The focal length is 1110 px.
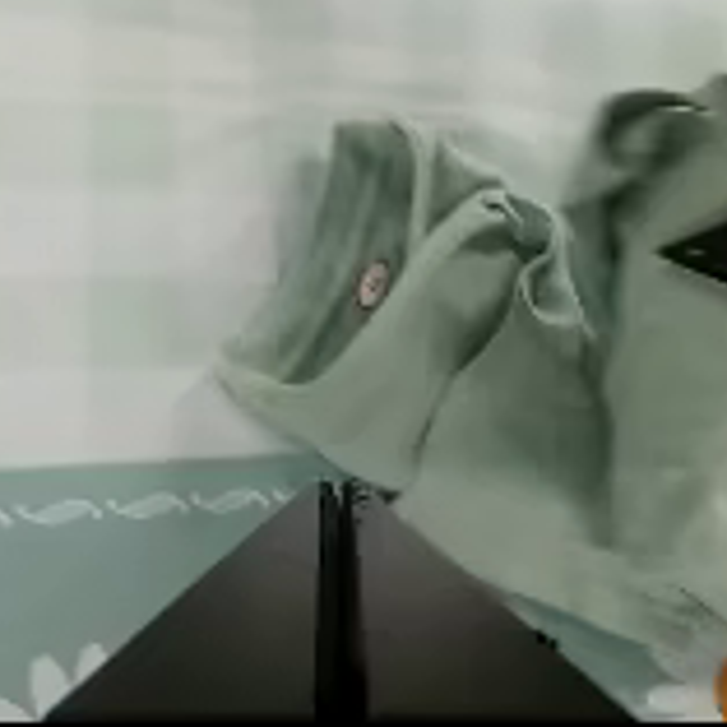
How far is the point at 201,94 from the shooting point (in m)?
0.488

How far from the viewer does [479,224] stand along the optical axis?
1.615ft

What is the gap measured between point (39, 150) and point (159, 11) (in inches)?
3.39

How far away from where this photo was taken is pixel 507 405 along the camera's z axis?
503mm

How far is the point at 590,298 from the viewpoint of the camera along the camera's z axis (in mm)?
517

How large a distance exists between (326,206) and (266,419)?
10.2 centimetres

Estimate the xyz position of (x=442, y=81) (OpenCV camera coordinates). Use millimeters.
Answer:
(38, -137, 539)

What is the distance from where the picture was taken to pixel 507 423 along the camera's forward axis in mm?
502

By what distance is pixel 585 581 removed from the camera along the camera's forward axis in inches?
19.78

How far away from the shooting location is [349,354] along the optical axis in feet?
1.604

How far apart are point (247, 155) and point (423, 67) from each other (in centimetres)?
10.5

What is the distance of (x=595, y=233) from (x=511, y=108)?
0.083 m

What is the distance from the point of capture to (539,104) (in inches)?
22.07

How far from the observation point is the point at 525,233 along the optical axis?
20.11 inches

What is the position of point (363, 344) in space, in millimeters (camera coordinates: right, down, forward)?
(0, -8, 488)

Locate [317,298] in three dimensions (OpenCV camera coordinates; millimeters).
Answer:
(-20, -29, 492)

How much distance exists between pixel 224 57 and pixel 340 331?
13.3 centimetres

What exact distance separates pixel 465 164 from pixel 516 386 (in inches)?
4.24
